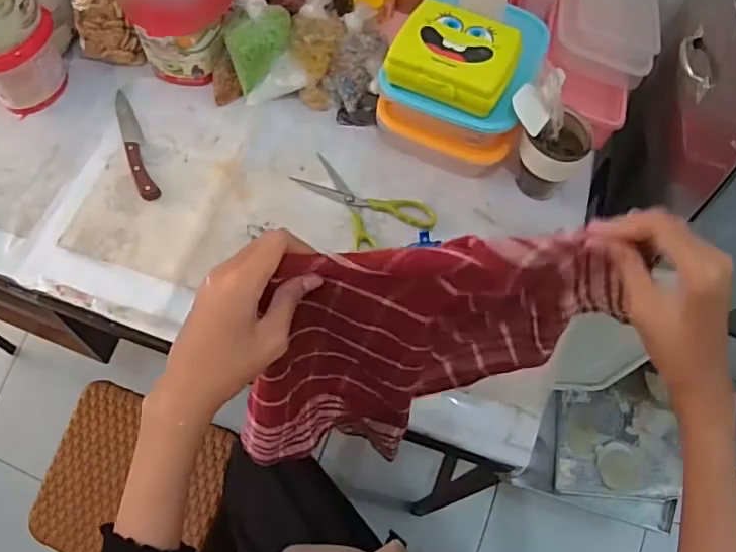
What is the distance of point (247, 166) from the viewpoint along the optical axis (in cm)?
76.7

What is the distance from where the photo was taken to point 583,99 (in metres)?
0.806

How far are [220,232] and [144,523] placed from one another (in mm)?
429

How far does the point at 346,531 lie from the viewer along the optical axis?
0.563 m

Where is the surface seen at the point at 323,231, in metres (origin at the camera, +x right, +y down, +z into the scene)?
(-0.052, -0.052, 0.724)

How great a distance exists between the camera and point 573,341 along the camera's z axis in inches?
25.48

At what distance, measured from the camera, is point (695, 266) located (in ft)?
1.009

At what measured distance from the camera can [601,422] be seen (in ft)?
3.947

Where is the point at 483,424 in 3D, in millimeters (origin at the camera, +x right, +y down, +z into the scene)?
(123, 152, 633)

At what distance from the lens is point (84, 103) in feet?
2.634

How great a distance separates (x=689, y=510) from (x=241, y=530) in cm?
47.4

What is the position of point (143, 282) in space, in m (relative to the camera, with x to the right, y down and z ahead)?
(-0.256, 0.005, 0.683)

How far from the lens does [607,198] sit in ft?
3.324

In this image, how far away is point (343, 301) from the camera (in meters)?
0.442
